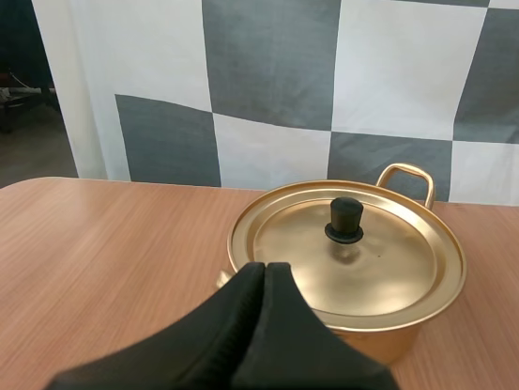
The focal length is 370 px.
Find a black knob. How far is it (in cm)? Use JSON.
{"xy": [343, 230], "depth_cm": 26.1}
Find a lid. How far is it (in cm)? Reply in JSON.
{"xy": [378, 265], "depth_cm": 24.4}
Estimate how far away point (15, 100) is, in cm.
272.8
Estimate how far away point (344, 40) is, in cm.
42.3
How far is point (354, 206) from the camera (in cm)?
25.9
